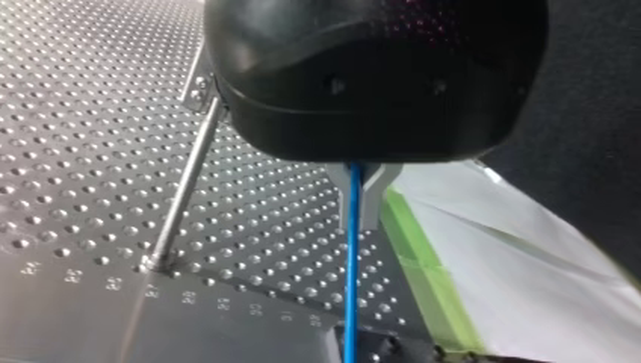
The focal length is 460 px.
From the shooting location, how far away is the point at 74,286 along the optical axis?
0.771ft

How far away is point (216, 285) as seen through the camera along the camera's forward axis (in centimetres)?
28.0

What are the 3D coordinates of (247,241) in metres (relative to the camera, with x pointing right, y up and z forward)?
(-0.056, -0.032, 0.325)

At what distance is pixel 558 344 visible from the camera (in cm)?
40.6

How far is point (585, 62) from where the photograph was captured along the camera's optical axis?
71.7 centimetres

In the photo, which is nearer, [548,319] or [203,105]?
[203,105]

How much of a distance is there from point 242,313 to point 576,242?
1.894 ft

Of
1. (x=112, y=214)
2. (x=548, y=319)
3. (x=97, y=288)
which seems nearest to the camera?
(x=97, y=288)

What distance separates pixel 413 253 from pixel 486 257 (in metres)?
0.11

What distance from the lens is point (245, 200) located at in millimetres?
366

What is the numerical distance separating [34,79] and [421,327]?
36.0 cm

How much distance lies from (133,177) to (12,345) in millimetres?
150

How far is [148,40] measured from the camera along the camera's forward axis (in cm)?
54.7

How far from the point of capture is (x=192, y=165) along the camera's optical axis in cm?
24.0

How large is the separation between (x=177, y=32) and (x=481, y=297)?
498mm

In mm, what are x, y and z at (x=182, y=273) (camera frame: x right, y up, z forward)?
(-86, -46, 275)

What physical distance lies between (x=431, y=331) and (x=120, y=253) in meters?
0.22

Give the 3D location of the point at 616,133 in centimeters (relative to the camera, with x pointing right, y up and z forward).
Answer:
(43.2, 9.2, 68.6)

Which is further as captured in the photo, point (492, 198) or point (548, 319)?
point (492, 198)

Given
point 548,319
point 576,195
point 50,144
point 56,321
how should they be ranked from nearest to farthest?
point 56,321
point 50,144
point 548,319
point 576,195

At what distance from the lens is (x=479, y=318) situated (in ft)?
1.25

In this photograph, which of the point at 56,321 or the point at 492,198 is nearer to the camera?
the point at 56,321

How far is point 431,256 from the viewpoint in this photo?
428 millimetres
